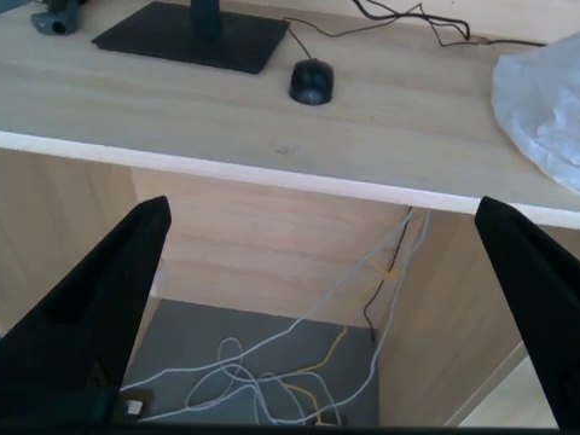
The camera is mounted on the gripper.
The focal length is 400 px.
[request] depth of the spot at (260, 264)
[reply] Its depth is about 1.087 meters.
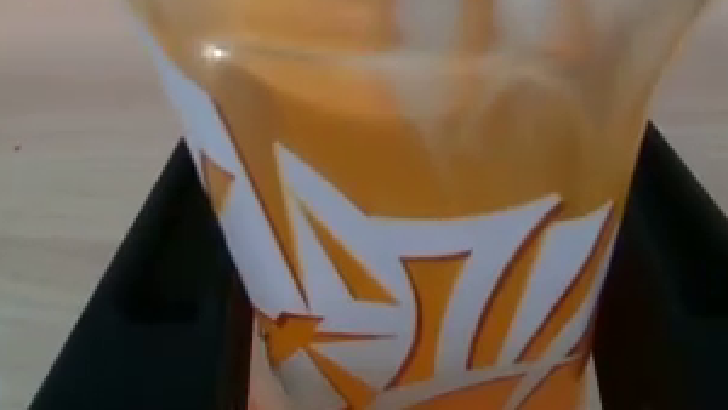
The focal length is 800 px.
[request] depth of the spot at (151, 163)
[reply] Its depth is about 0.275 meters.
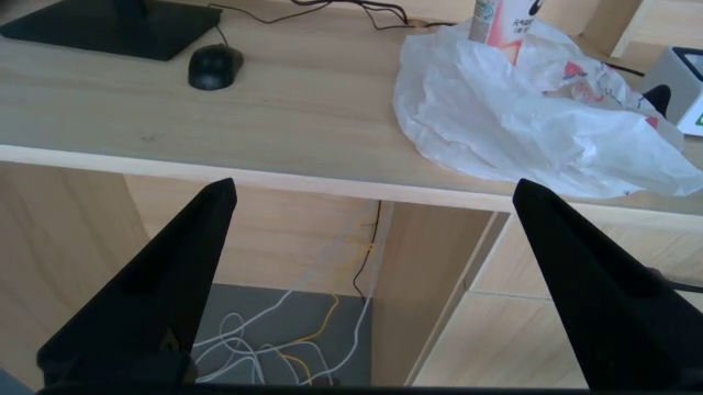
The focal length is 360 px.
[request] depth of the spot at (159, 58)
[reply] Its depth is about 0.438 meters.
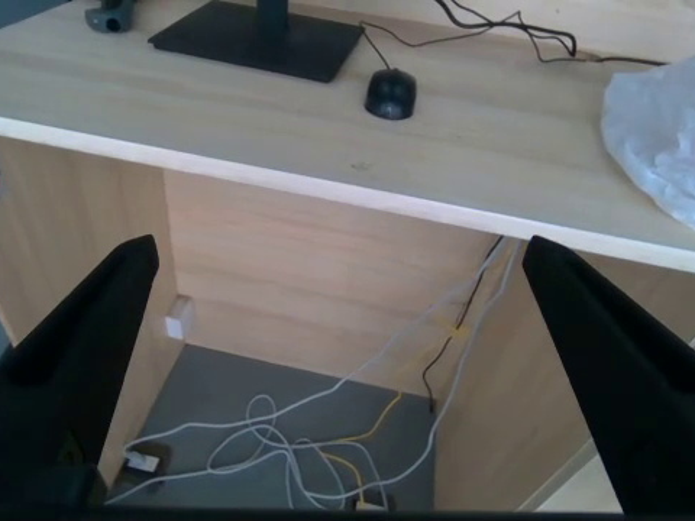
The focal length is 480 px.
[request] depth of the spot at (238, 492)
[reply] Its depth is about 1.040 meters.
